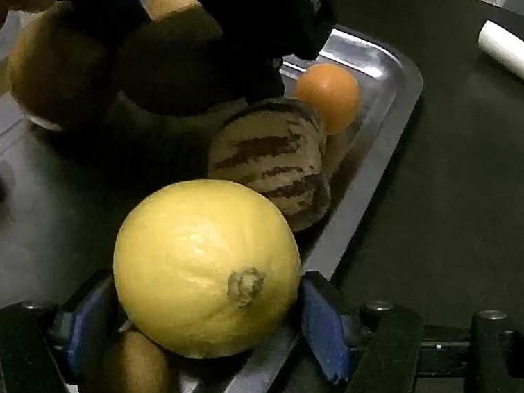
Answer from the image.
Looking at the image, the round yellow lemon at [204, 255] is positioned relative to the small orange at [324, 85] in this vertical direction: down.
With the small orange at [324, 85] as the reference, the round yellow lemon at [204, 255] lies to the left in the picture.
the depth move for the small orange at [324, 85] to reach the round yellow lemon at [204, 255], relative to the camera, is closer
